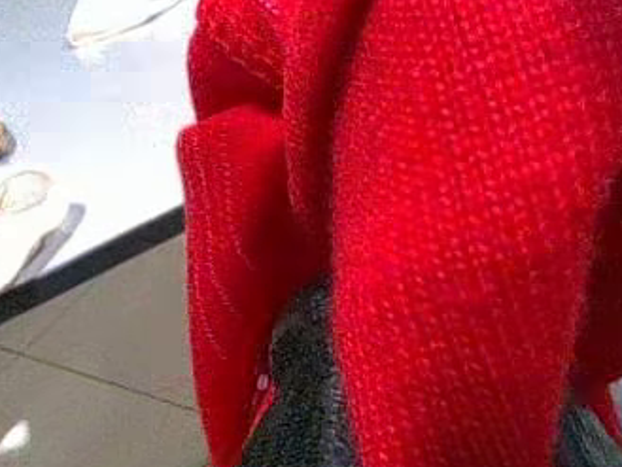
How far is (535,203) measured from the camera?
4.9cm

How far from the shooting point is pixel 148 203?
423 millimetres

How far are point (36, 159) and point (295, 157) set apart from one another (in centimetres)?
47.5

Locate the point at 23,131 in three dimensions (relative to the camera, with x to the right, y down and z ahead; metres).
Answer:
(-0.205, -0.071, 0.549)

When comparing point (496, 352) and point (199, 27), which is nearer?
point (496, 352)

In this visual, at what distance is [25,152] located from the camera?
1.709 ft

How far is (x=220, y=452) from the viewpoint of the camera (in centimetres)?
11.9

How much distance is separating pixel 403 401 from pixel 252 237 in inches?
1.62

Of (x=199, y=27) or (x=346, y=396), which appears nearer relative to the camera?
(x=346, y=396)

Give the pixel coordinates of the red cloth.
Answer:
(484, 176)

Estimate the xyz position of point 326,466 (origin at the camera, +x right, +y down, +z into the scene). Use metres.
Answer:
(0.001, 0.019, 0.060)

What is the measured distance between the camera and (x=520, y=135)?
0.162 ft

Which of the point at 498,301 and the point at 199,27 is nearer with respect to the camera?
the point at 498,301

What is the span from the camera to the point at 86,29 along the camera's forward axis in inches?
27.16

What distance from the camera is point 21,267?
391mm

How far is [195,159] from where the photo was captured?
0.306 ft

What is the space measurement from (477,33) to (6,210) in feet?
1.335

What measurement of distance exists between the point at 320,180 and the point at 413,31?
0.058 ft
